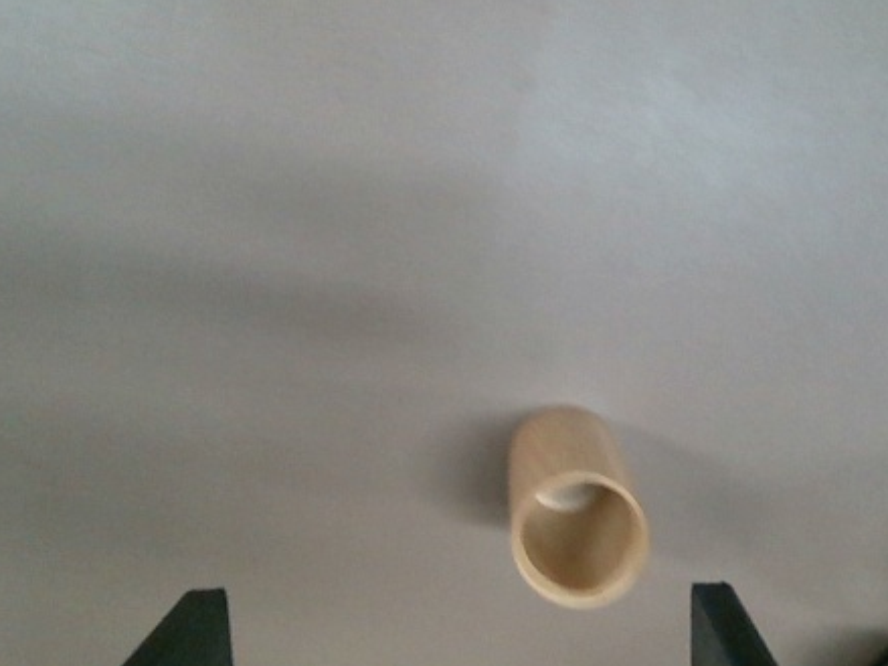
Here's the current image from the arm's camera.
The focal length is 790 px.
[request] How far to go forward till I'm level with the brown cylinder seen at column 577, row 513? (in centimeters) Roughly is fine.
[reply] 37
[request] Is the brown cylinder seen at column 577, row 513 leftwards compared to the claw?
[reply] no
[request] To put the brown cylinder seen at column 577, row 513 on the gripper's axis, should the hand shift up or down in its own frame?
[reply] down
